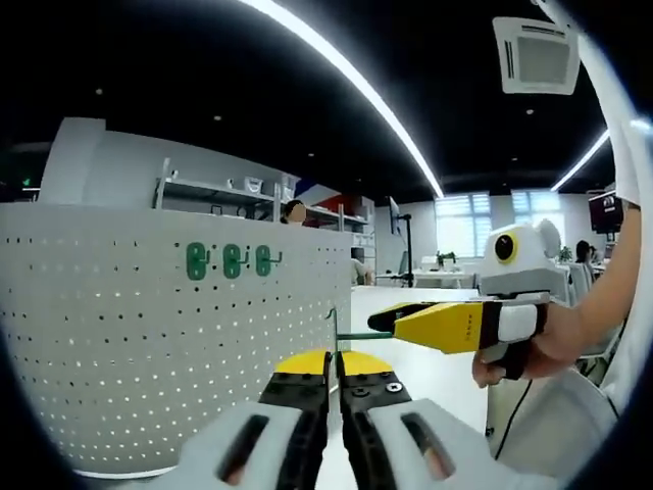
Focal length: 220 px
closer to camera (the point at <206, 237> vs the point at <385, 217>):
point at <206, 237>
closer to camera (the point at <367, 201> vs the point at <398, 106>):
point at <398, 106>
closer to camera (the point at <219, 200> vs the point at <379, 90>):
point at <379, 90>
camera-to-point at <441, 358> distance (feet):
2
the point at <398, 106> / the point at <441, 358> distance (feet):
9
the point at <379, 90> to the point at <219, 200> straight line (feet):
8
